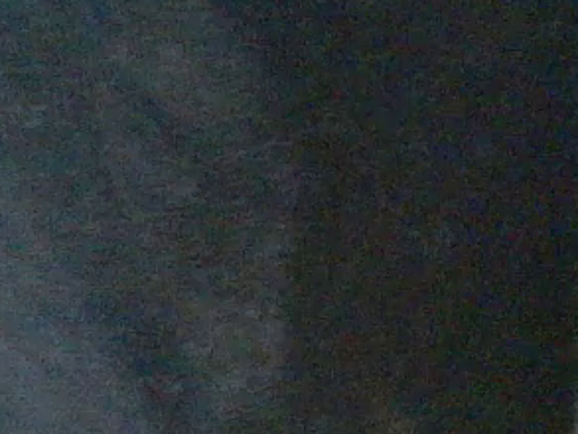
Q1. Tell me the distance from the viewpoint to pixel column 210, row 334. (Unit: millimeters)
A1. Maybe 91 mm.

Q2. Tell me the distance from the viewpoint to pixel column 42, row 285. (Unit: millimeters)
A2. Maybe 106 mm.

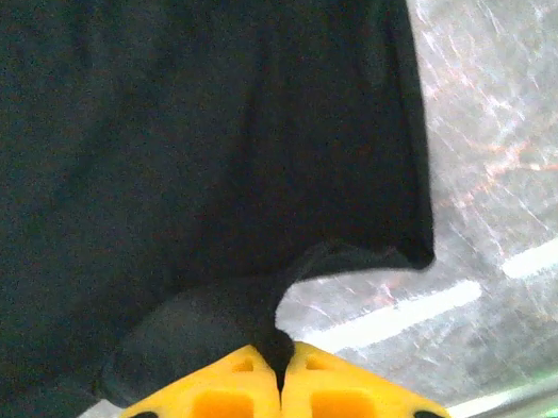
Q3. Tell me the distance from the viewpoint to pixel column 433, row 252. (Unit: millimeters)
A3. Maybe 267 mm.

Q4. Tell me the distance from the viewpoint to pixel column 555, row 51. (Unit: millimeters)
A4. Maybe 227 mm.

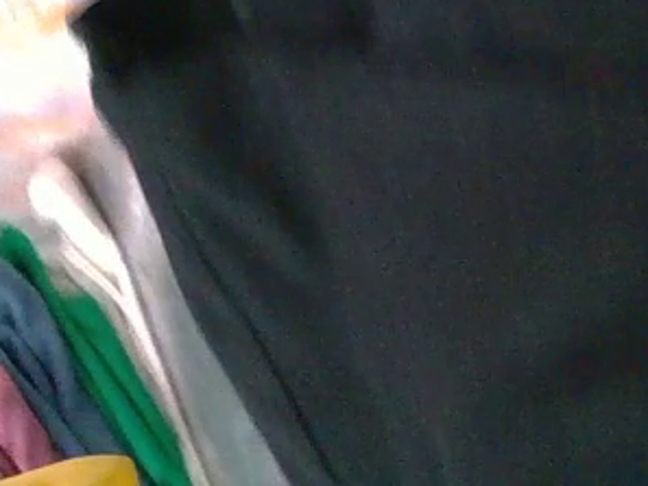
Q5. Tell me the distance from the viewpoint to pixel column 5, row 57. (Unit: millimeters)
A5. Maybe 357 mm.

Q6. Tell me the distance from the viewpoint to pixel column 169, row 147. (Unit: millimeters)
A6. Maybe 198 mm.

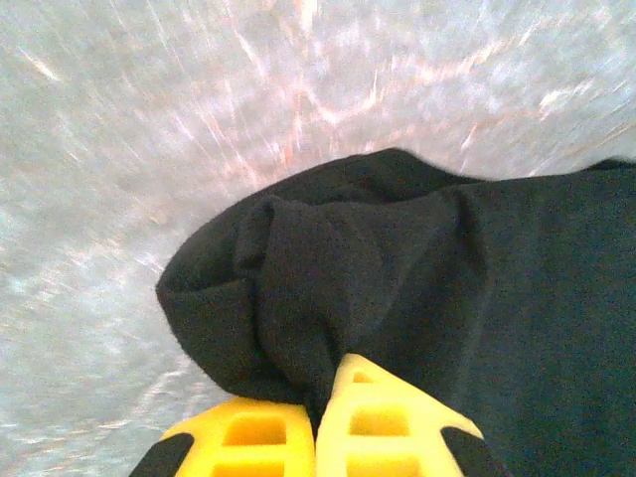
Q7. Tell me the distance from the viewpoint to pixel column 495, row 437. (Unit: millimeters)
A7. Maybe 184 mm.

Q8. Tell me the distance from the viewpoint to pixel column 507, row 103. (Unit: millimeters)
A8. Maybe 209 mm.

